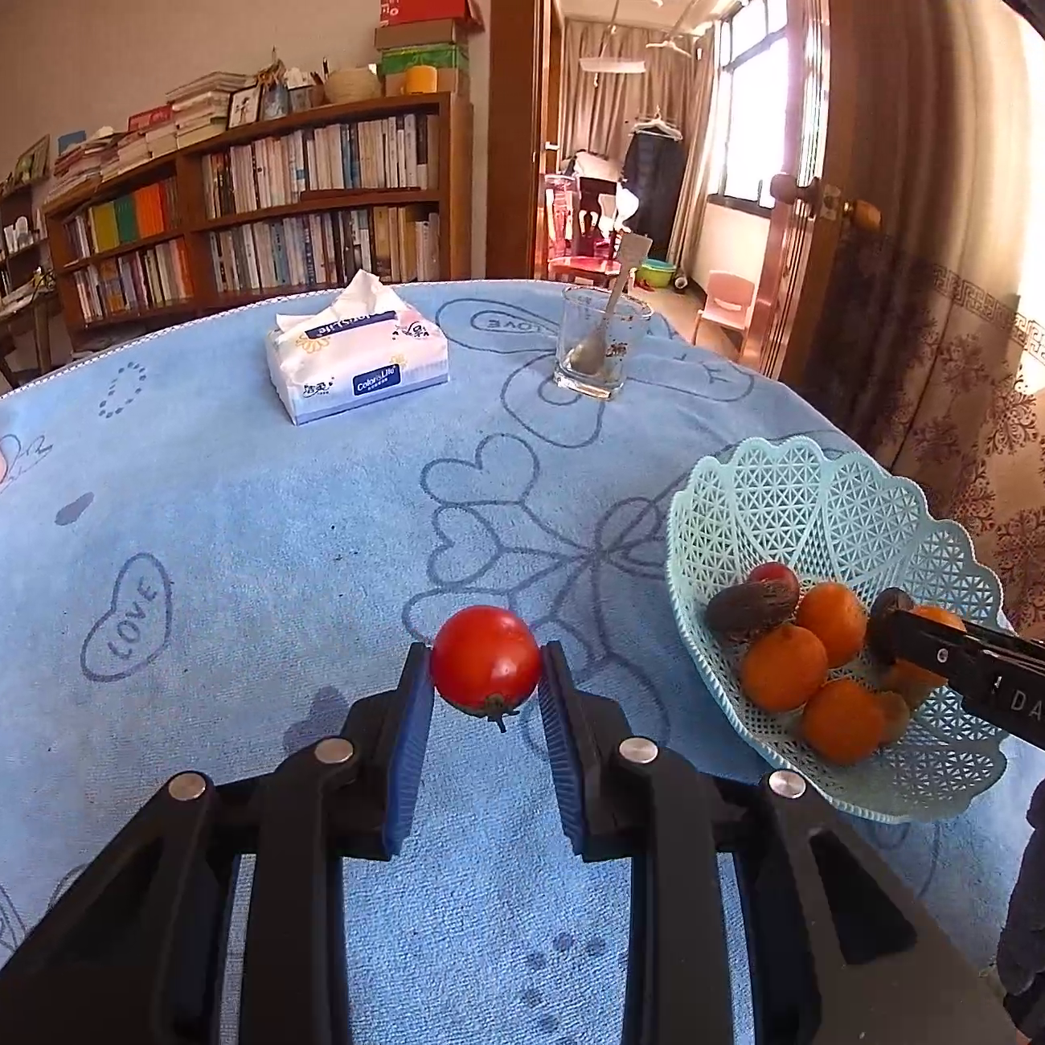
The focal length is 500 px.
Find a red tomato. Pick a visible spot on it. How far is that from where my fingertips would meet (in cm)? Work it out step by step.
Where the fingertips would meet: pixel (484, 658), depth ≈ 13.1 cm
Red tomato: pixel (485, 661), depth ≈ 10.8 cm
Ahead = object depth - fingertip depth = 10.8 - 13.1 = -2.3 cm
Right of the fingertips ≈ 0.0 cm
Down from the fingertips ≈ -0.5 cm
Total distance = √(ahead² + right² + down²) = √((-2.3)² + 0.0² + (-0.5)²) = 2.4 cm
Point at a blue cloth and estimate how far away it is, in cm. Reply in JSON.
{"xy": [210, 523], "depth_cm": 25.5}
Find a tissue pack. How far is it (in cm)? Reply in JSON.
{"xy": [356, 362], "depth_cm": 32.4}
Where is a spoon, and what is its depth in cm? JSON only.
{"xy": [597, 346], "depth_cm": 34.5}
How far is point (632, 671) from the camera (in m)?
0.201
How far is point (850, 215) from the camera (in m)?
0.474
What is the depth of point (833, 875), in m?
0.045
